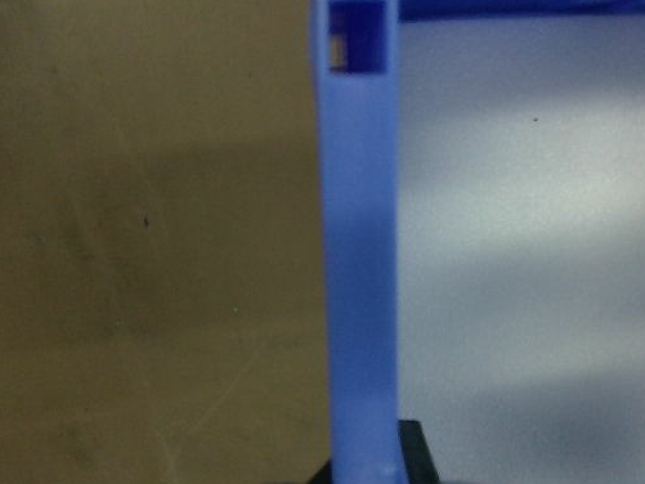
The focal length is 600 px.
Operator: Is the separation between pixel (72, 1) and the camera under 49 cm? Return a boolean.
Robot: true
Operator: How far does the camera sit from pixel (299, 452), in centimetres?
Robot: Approximately 39.7 cm.
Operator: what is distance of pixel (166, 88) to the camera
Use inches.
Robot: Its depth is about 12.3 in.
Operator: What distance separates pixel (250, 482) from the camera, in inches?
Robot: Depth: 15.8 in.
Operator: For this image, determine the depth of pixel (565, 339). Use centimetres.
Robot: Its depth is about 24.5 cm.
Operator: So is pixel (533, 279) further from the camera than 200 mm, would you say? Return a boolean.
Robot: true
